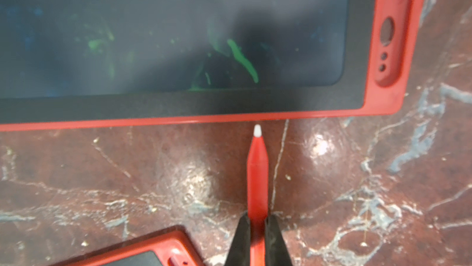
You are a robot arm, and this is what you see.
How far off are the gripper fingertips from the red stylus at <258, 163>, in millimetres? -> My estimate: 32 mm.
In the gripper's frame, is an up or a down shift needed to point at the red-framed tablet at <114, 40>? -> Shift up.
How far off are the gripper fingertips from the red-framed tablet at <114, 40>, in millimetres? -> My estimate: 93 mm.
